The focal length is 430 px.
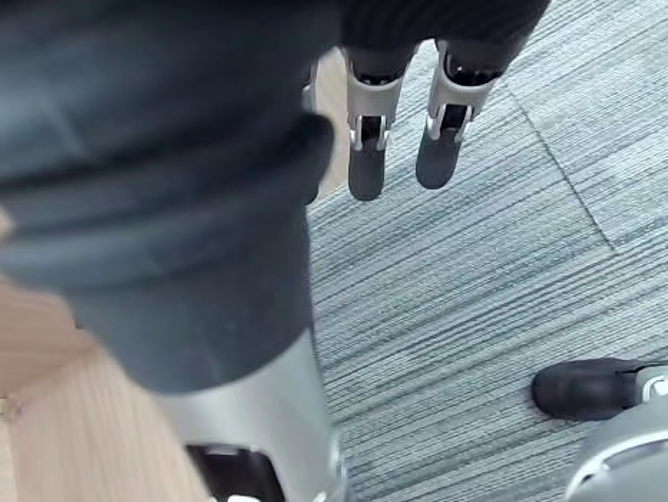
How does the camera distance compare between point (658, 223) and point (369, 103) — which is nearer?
point (369, 103)

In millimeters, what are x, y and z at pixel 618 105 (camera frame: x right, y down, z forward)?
(365, -186, 600)

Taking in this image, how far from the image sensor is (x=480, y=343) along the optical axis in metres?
0.572

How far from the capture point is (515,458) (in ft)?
1.718

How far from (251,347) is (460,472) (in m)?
0.577

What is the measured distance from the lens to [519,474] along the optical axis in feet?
1.700

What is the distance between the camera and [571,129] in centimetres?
61.1

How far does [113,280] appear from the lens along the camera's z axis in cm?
4.6

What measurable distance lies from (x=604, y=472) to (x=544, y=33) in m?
0.633

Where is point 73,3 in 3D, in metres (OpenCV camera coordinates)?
(-0.021, -0.020, 0.036)

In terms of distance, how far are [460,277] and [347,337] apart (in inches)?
7.05

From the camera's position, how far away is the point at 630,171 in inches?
22.61

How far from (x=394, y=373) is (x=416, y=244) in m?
0.185

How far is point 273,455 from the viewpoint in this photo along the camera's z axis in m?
0.061

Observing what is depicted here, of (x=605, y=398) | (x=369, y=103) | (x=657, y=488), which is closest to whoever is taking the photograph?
(x=369, y=103)

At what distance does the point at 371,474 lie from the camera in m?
0.567

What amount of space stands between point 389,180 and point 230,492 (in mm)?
634

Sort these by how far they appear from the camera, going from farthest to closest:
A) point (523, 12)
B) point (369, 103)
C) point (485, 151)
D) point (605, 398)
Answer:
1. point (485, 151)
2. point (605, 398)
3. point (369, 103)
4. point (523, 12)

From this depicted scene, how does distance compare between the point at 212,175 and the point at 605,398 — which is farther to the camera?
the point at 605,398

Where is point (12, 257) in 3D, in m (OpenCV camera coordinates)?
(-0.036, 0.001, 0.046)

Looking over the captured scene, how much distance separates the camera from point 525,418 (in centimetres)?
53.3

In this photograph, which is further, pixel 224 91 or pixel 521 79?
pixel 521 79
